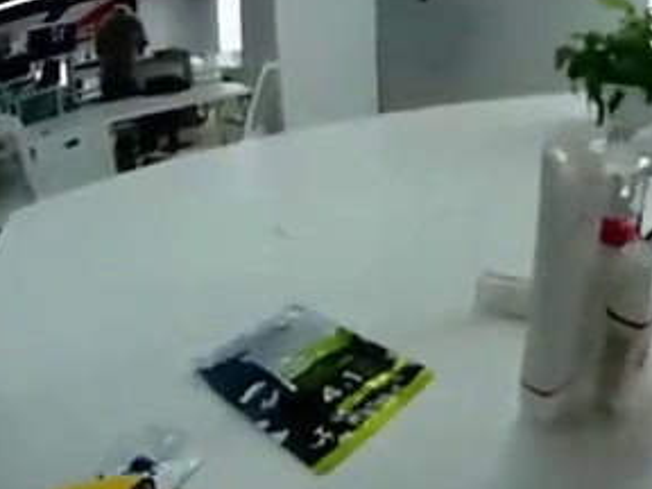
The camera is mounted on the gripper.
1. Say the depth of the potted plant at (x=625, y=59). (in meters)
0.869 meters
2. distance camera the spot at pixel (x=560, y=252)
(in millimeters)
218 millimeters
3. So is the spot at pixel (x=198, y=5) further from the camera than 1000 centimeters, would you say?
no
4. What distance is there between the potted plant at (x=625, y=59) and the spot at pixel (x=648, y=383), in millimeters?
894 millimeters
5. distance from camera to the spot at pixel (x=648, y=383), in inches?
11.2 inches
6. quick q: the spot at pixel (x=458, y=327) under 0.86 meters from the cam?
yes
